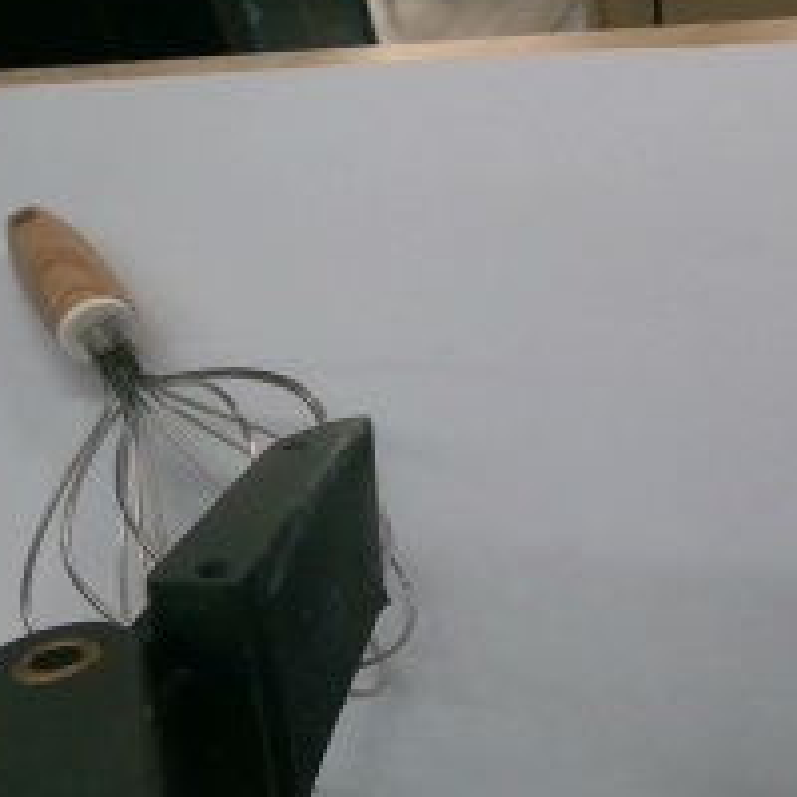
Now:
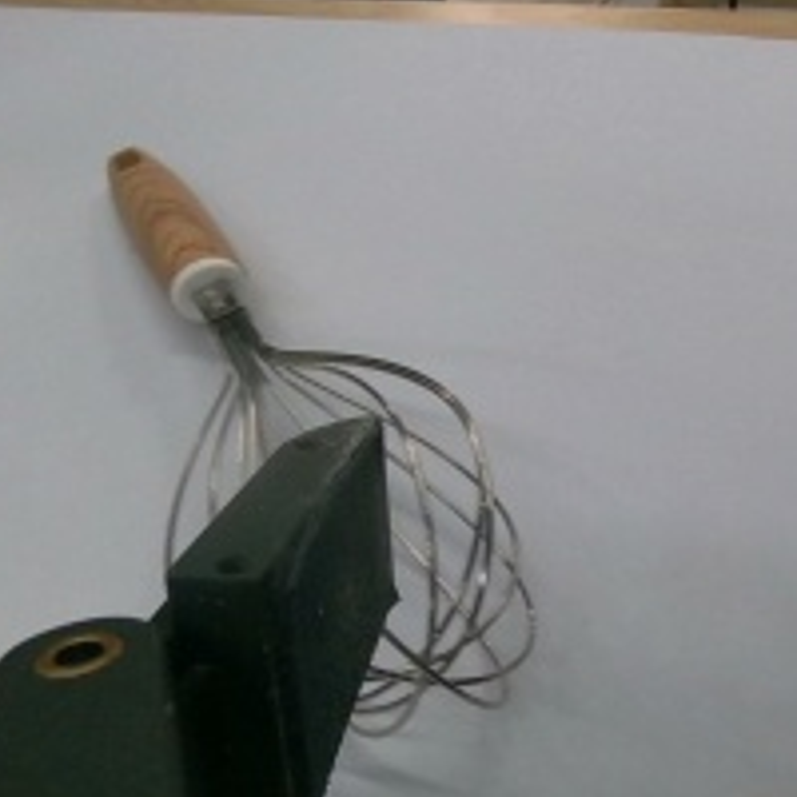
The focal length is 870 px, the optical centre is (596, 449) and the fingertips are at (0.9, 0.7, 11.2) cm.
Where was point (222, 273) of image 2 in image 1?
[109, 311]
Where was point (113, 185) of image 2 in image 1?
[10, 243]
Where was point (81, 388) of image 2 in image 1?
out of view
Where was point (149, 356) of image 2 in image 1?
[42, 402]
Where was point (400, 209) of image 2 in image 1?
[300, 238]
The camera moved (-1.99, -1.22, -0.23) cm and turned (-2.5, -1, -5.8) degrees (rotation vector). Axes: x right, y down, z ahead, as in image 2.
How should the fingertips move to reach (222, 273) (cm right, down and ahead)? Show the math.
Match in image 1: (109, 311)
Lens distortion: small
Corrected for the turn = (109, 311) rotated by (2.5, 1, 5.8) degrees = (143, 225)
Disparity in x = 143 - 222 = -79 px
Pixels from centre = 143 - 596 = -453 px
Depth = (focal length × move right - pixels from centre × move ahead) / disparity = (870 × (-1.99) - (-453) × (-0.23)) / (-79) = (-1731.3 - 104.19) / (-79) = -1835.49 / (-79) = 23.2 cm
Right of the camera = (x - centre x) × depth / focal length = (222 - 596) × 23.2 / 870 = -10.0 cm
Down from the camera = (y - centre y) × depth / focal length = (273 - 449) × 23.2 / 870 = -4.7 cm
From the fingertips = (right, down, depth) - fingertips = (-10.0, -4.7, 23.2) - (0.9, 0.7, 11.2) = (-10.9, -5.4, 12.0) cm
Would closing now pinch that exact spot? no
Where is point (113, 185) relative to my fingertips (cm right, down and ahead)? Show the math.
Match in image 1: (10, 243)
Lens distortion: small
Corrected for the turn = (10, 243) rotated by (2.5, 1, 5.8) degrees = (50, 147)
Disparity in x = 50 - 113 = -63 px
Pixels from centre = 50 - 596 = -546 px
Depth = (focal length × move right - pixels from centre × move ahead) / disparity = (870 × (-1.99) - (-546) × (-0.23)) / (-63) = (-1731.3 - 125.58) / (-63) = -1856.88 / (-63) = 29.5 cm
Right of the camera = (x - centre x) × depth / focal length = (113 - 596) × 29.5 / 870 = -16.4 cm
Down from the camera = (y - centre y) × depth / focal length = (185 - 449) × 29.5 / 870 = -9.0 cm
From the fingertips = (right, down, depth) - fingertips = (-16.4, -9.0, 29.5) - (0.9, 0.7, 11.2) = (-17.3, -9.7, 18.3) cm
Would closing now pinch that exact spot? no
